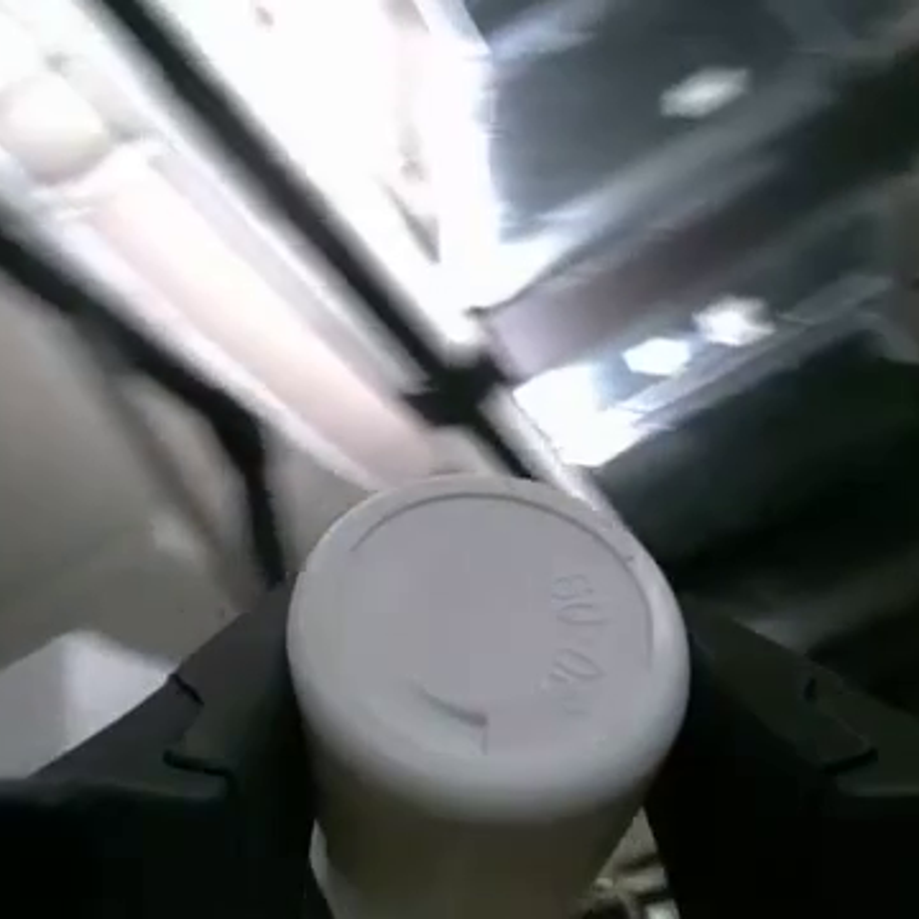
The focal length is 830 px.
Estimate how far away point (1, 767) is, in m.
3.317
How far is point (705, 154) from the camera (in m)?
3.208
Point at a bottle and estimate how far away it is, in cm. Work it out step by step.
Location: (483, 670)
Edges: (297, 696), (687, 696)
Apparent size = 687 - 297 = 390 px
Actual size ~ 3.6 cm
Distance = focal length * actual size / apparent size = 830 * 3.6 / 390 = 7.7 cm
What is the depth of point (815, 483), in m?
3.603
